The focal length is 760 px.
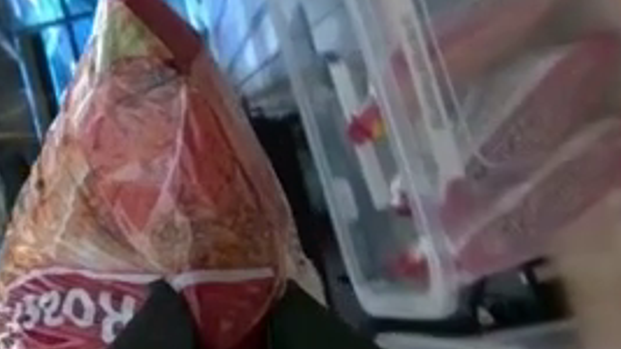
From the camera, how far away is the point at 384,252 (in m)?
0.530

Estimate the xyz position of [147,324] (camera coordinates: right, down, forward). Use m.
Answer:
(-0.019, 0.018, 0.086)

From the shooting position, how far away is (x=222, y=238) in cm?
10.0

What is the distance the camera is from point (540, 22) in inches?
17.07

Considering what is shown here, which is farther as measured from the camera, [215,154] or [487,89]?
[487,89]

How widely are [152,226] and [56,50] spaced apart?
543.7 centimetres

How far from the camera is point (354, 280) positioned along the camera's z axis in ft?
1.772

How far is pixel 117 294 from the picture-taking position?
0.334 feet

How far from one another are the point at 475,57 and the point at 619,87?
80 mm

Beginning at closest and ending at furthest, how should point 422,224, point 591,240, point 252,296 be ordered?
point 252,296 → point 422,224 → point 591,240

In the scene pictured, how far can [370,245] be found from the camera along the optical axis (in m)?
0.538

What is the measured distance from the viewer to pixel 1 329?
10.8 centimetres

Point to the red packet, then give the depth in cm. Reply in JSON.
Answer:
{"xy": [203, 289], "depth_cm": 9.6}

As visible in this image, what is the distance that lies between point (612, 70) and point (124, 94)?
0.379 m

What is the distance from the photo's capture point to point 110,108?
0.106 meters

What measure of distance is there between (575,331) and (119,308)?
1.735 ft

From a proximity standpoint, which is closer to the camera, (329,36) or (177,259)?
(177,259)

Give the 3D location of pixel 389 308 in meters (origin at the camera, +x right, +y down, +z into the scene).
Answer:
(0.045, 0.080, 0.469)
